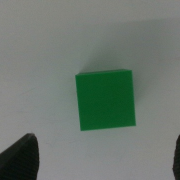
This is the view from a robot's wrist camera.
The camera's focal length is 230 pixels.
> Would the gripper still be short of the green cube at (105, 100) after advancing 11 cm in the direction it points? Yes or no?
no
